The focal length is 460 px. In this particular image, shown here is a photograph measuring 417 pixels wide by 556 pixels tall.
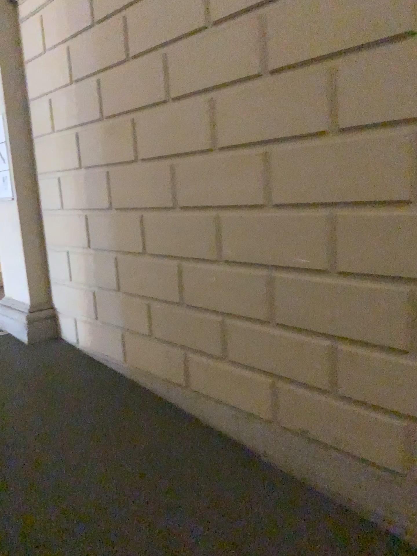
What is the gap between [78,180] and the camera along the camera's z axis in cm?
336

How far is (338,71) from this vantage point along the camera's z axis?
1.78m

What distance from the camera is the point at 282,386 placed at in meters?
2.26

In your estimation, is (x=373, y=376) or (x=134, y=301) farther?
(x=134, y=301)

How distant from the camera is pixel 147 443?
2.48 metres

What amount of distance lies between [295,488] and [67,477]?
108cm

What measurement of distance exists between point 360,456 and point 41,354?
2571 mm

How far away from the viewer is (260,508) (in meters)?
2.03

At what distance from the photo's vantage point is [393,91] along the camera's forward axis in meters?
1.64

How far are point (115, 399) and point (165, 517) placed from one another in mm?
1058

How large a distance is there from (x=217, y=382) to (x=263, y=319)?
0.56 metres

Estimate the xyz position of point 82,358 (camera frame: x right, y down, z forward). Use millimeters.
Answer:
(-965, 667, 3557)

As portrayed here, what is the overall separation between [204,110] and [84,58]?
4.03 feet

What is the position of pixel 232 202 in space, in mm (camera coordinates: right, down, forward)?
(124, -348, 2297)

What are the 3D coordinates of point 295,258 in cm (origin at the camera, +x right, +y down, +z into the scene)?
(40, -6, 208)

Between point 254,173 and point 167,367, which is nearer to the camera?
point 254,173

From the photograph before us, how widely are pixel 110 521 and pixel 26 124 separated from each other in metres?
3.02

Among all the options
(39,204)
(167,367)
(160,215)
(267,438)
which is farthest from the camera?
(39,204)

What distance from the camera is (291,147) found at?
6.54 feet

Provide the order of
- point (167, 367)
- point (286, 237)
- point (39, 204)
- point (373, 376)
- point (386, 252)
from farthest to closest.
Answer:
point (39, 204)
point (167, 367)
point (286, 237)
point (373, 376)
point (386, 252)

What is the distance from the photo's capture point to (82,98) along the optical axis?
315 centimetres

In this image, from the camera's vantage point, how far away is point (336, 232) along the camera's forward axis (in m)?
1.90

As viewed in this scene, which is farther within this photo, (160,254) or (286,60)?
(160,254)
